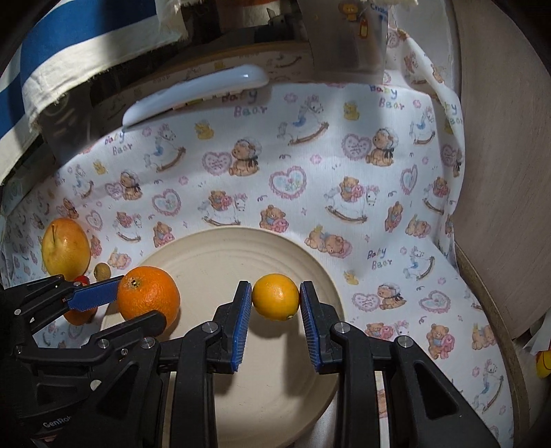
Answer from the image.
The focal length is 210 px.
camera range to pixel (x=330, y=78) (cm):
15.8
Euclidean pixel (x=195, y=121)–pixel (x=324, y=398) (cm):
21.6
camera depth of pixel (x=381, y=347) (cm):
6.8
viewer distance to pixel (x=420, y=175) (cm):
18.6
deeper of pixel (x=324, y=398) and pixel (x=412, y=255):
pixel (x=412, y=255)
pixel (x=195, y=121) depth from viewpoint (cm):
15.3
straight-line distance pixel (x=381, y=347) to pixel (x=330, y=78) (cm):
21.3
